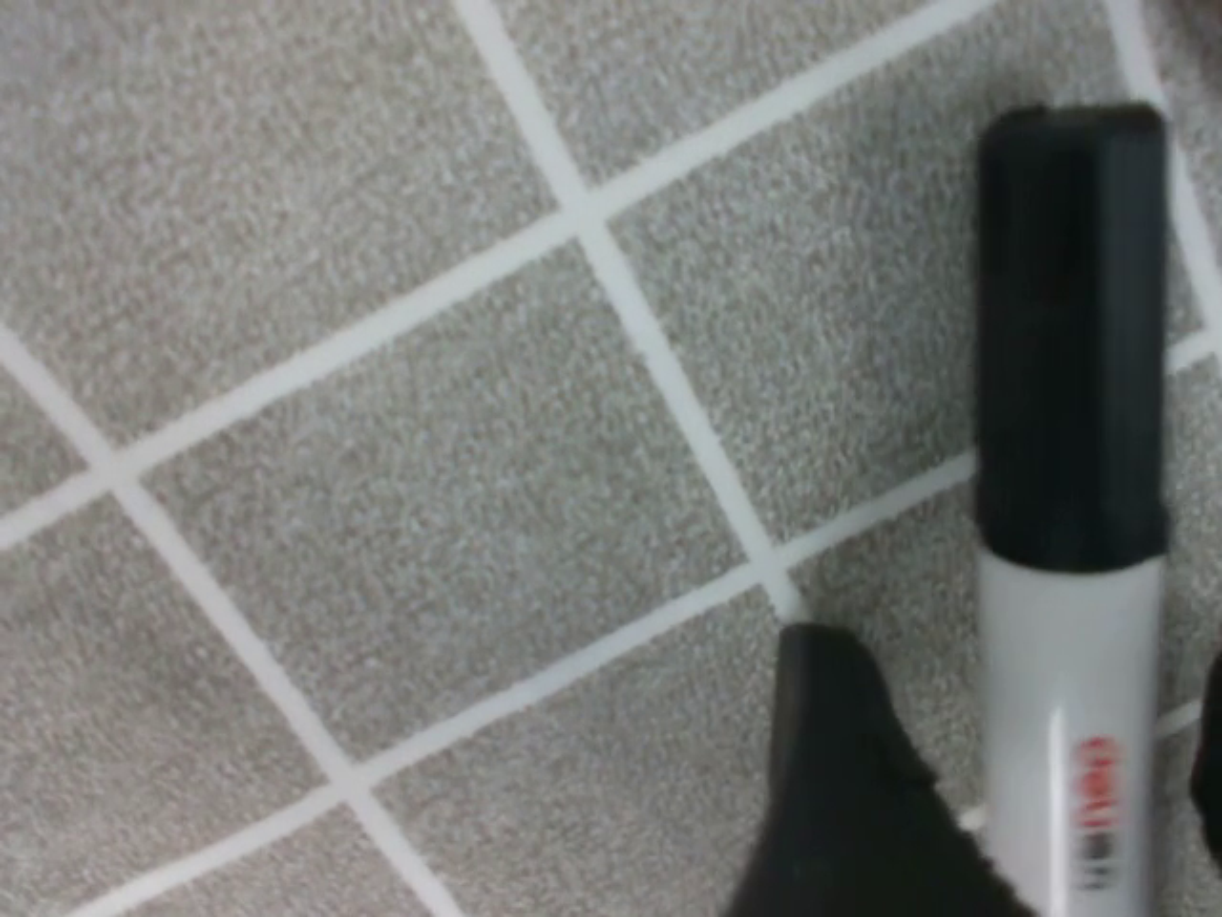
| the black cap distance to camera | 4 inches |
